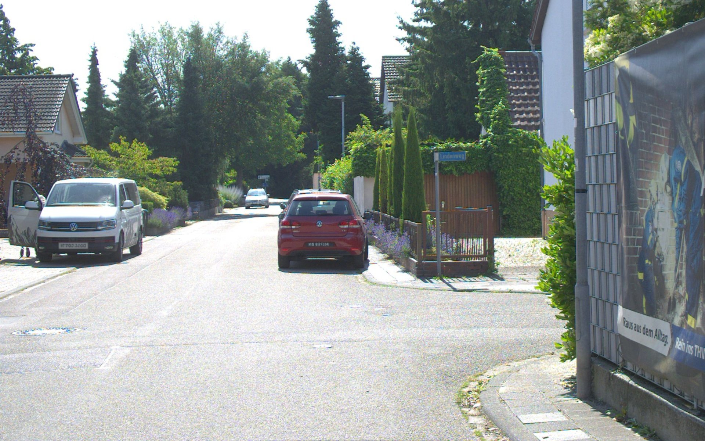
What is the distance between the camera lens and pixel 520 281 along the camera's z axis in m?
20.6

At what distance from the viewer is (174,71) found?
73.6 meters

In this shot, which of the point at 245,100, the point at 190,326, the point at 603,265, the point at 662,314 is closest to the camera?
the point at 662,314

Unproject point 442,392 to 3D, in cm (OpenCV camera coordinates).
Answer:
(70, 133, 954)

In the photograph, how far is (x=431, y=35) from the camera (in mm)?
63083

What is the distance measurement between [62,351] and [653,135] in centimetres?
716

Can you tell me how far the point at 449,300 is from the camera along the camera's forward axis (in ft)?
58.3

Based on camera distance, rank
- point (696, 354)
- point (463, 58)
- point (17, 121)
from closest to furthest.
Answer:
point (696, 354), point (17, 121), point (463, 58)

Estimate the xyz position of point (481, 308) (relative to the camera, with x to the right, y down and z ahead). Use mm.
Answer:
(1714, 1198, 16402)

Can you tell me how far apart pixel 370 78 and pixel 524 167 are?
40.1 metres

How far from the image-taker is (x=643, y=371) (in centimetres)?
806

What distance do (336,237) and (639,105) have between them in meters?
16.8

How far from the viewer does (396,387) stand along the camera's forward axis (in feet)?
32.5

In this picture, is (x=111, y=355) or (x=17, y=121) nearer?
(x=111, y=355)

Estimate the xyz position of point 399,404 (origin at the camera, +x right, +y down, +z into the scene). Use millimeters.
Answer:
(356, 1349, 9053)

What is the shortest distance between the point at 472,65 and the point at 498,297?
44.7m

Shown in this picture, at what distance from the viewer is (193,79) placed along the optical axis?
232 feet

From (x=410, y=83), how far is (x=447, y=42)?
49.3 ft

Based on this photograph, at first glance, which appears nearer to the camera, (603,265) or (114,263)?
(603,265)

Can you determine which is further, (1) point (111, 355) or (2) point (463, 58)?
(2) point (463, 58)

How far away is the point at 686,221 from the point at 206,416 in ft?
11.6

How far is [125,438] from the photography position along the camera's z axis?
25.8 feet

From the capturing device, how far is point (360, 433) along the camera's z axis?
316 inches
